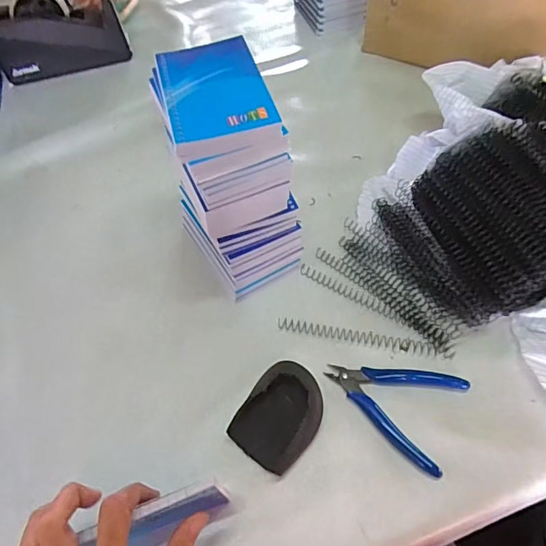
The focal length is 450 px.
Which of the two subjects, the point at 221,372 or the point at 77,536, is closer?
the point at 77,536

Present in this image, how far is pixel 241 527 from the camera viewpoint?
356 mm

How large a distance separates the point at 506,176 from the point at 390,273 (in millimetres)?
147

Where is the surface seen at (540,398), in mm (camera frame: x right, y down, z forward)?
(239, 112, 402)

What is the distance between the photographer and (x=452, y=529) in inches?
14.08

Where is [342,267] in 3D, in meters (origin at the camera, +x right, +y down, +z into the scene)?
(0.075, -0.006, 0.487)

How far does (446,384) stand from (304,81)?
1.568 feet

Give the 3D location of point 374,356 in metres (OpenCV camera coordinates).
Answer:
(0.097, 0.080, 0.433)

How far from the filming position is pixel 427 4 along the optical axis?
0.593m

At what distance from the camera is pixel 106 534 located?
0.278 meters

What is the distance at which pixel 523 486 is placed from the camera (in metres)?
0.365

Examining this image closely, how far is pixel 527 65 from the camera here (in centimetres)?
55.0

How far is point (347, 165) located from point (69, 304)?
369 mm

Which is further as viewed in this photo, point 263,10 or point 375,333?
point 263,10

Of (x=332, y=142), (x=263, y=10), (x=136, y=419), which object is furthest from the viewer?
(x=263, y=10)

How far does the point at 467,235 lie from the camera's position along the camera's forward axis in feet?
1.453

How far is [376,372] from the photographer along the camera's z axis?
1.393 ft

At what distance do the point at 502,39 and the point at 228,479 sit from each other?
598mm

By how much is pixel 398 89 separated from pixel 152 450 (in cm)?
56.1

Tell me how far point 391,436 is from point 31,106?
0.640 metres

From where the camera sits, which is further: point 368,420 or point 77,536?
point 368,420

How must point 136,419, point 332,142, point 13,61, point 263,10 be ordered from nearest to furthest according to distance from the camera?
point 136,419
point 332,142
point 13,61
point 263,10

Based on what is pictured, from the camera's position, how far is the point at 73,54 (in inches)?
26.92
